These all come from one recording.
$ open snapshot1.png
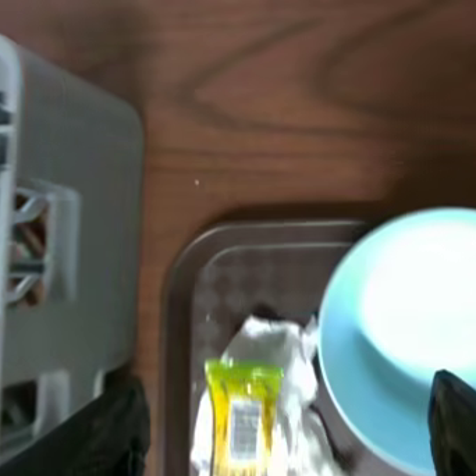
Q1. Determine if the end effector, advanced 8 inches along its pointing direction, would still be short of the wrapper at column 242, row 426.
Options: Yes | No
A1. No

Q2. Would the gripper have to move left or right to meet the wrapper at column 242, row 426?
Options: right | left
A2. left

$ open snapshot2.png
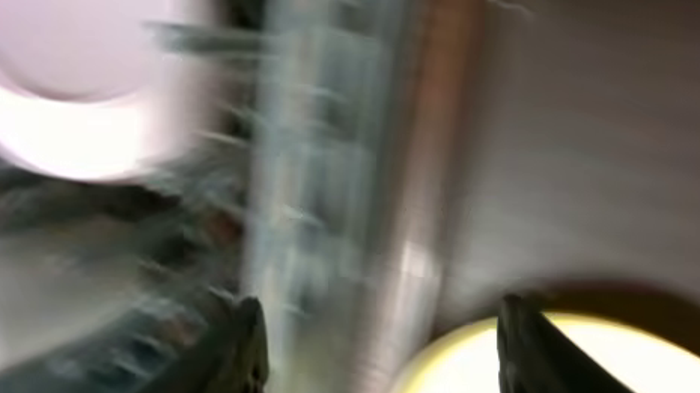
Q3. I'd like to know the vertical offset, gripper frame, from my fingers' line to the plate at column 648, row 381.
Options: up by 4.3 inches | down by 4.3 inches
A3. down by 4.3 inches

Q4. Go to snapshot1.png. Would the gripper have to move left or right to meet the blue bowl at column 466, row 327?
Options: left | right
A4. right

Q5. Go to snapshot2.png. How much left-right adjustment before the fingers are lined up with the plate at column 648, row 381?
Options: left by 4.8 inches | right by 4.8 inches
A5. right by 4.8 inches

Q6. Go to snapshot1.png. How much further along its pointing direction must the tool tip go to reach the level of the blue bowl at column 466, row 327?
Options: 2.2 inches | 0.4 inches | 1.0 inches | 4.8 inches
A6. 4.8 inches

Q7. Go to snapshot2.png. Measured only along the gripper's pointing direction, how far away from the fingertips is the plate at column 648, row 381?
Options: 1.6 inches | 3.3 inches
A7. 3.3 inches

